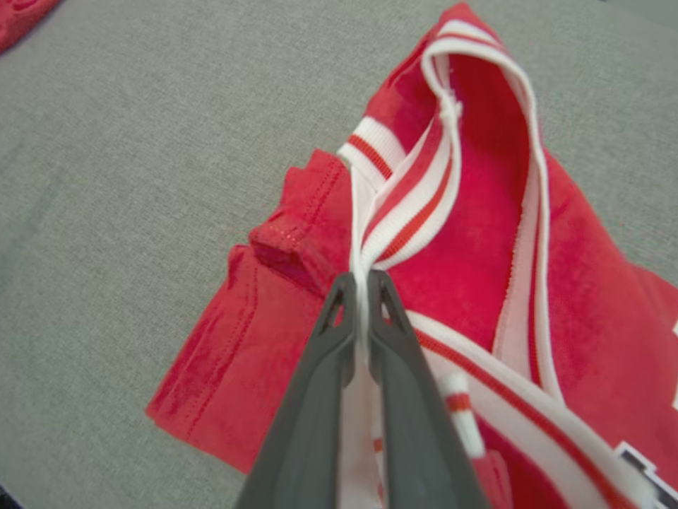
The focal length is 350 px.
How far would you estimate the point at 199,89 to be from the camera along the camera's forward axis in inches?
8.88

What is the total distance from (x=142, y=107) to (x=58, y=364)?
16.2cm

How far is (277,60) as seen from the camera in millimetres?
228

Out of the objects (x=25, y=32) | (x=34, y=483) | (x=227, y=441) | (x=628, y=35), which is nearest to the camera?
(x=227, y=441)

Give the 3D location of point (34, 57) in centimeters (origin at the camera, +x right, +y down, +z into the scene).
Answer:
(-22.8, -14.8, 25.5)

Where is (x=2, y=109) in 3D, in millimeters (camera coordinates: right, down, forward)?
(-239, -103, 242)

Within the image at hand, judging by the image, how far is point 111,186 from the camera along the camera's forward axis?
0.211 metres

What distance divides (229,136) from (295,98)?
47mm

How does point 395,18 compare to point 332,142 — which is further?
point 395,18

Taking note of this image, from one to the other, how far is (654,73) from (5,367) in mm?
432

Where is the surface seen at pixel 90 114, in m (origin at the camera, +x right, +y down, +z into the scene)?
(-0.164, -0.092, 0.229)

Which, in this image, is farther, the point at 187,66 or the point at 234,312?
the point at 187,66

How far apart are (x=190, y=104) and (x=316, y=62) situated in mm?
85

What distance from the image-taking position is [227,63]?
23.1cm

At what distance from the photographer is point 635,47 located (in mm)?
221

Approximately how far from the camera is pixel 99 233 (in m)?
0.203

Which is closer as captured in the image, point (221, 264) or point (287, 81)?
point (221, 264)

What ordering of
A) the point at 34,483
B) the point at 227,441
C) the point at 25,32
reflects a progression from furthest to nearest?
the point at 25,32
the point at 34,483
the point at 227,441

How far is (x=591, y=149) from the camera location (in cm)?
19.2

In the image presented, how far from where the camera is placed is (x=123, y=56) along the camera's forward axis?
243mm

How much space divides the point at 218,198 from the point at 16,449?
0.175 meters

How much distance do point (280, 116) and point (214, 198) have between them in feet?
0.211

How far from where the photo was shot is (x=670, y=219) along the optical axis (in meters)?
0.176
